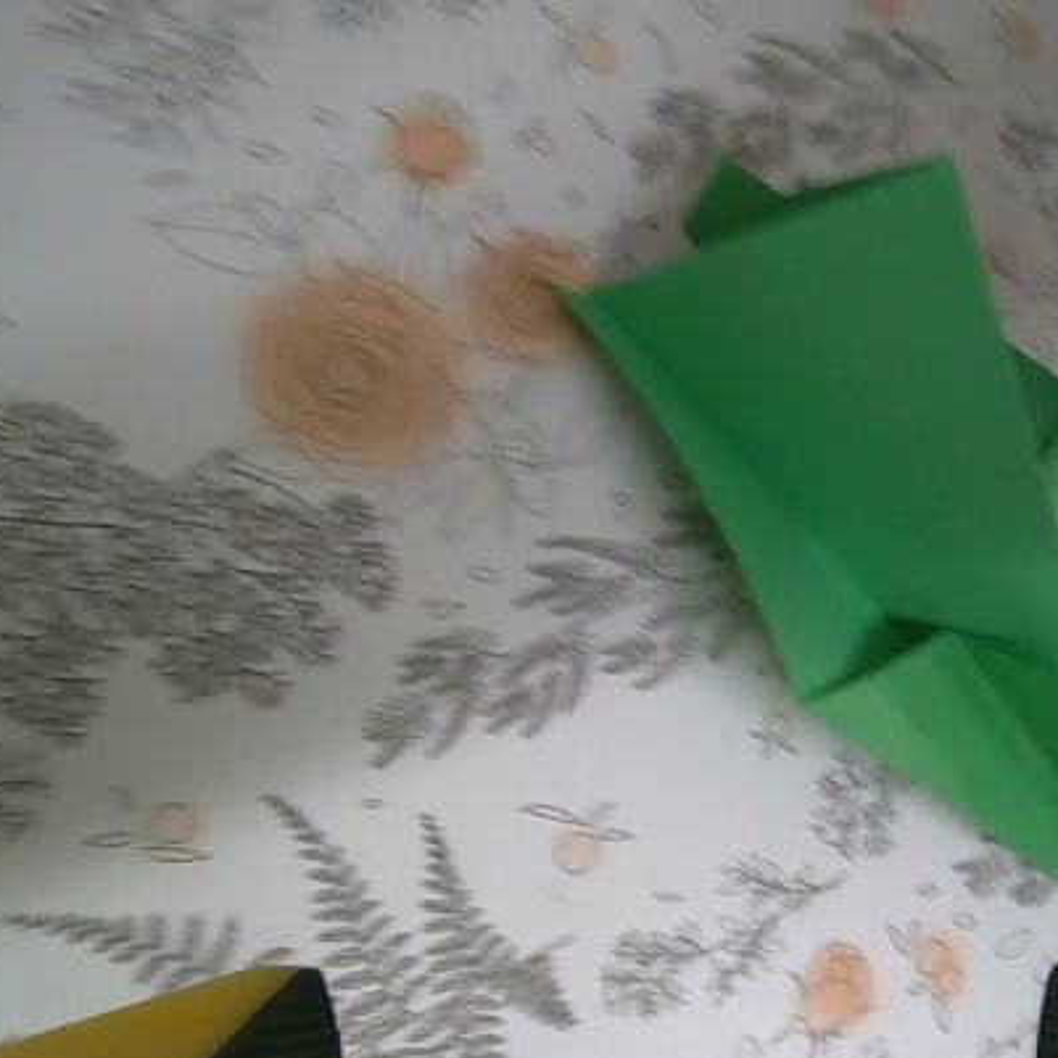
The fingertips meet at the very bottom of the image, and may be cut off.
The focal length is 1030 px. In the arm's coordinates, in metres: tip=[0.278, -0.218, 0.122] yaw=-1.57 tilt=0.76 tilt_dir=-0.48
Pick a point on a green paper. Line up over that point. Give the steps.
Green paper: at (887, 463)
Spot straight below the gripper: (449, 931)
Error right in the picture ≈ 0.079 m
Error up in the picture ≈ 0.091 m
Picture right, in the arm's axes = (cos(yaw), sin(yaw)) = (cos(-1.57), sin(-1.57)) = (0.001, -1.000)
Picture up, in the arm's axes = (-sin(yaw), cos(yaw)) = (1.000, 0.001)
Move = error right × picture right + error up × picture up = 0.079 × (0.001, -1.000) + 0.091 × (1.000, 0.001) = (0.091, -0.079) m
Target = tip + move = (0.278, -0.218) + (0.091, -0.079) = (0.369, -0.297) m
Length of the move = √(0.091² + (-0.079)²) = 0.121 m
Already lined up (within 0.02 m)? 0.121 ≥ 0.02, so no
